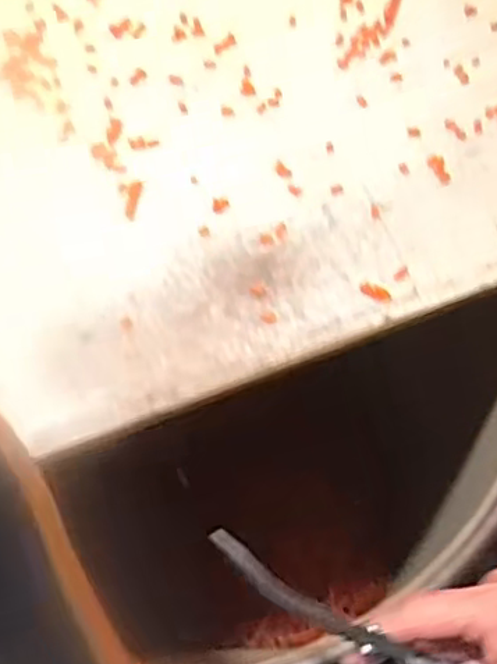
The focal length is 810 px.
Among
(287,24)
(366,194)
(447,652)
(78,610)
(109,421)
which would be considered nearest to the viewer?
(78,610)

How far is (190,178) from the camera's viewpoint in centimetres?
50.3

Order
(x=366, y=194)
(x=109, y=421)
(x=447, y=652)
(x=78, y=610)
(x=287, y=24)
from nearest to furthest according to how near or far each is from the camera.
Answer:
(x=78, y=610) < (x=447, y=652) < (x=109, y=421) < (x=366, y=194) < (x=287, y=24)

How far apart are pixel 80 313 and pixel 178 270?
63 mm

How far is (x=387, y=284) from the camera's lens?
48.0cm

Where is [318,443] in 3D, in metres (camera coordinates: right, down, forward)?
(0.081, 0.129, 0.931)

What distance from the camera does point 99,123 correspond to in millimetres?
519

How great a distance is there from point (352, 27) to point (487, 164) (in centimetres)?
13.5

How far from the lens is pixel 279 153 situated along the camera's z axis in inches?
20.17

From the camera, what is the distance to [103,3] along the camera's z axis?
1.833 feet

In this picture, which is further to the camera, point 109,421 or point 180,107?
point 180,107

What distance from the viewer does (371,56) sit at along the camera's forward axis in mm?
544

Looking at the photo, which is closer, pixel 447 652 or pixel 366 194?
pixel 447 652

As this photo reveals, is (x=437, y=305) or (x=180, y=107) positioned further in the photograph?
(x=180, y=107)

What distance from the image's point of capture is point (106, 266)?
0.48 metres

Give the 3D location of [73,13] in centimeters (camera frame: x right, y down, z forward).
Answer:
(-11.8, -21.5, 55.3)

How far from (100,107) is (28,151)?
55 millimetres

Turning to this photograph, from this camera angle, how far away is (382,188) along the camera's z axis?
0.50 meters

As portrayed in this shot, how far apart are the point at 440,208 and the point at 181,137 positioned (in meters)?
0.17

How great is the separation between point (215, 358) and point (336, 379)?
480 millimetres

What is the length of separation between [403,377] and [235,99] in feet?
1.66

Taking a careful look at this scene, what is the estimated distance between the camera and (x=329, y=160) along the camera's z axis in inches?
20.10

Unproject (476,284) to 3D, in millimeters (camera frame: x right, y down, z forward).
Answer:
(137, -28, 484)
